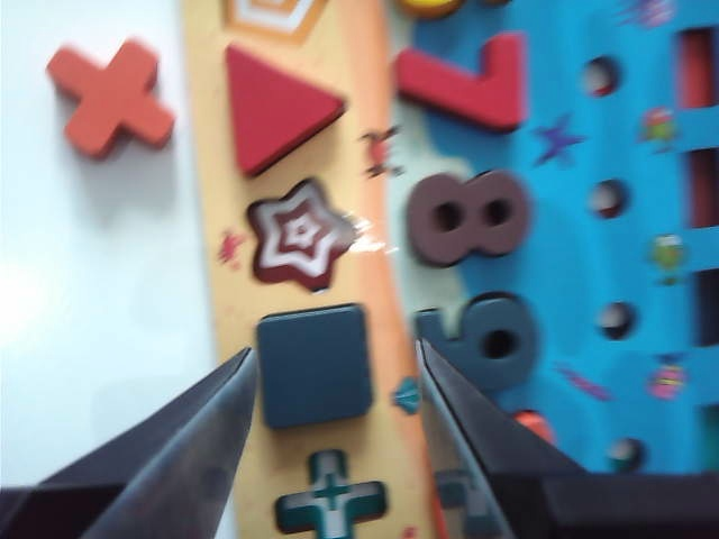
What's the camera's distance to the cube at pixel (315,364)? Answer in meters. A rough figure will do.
0.14 meters
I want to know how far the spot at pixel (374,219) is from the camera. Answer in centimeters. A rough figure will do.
16 centimeters
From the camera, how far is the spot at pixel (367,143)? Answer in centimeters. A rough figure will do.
16 centimeters
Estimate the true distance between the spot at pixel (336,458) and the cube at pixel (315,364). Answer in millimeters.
37 millimeters
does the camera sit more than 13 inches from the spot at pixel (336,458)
no
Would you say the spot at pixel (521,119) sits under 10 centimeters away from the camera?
no
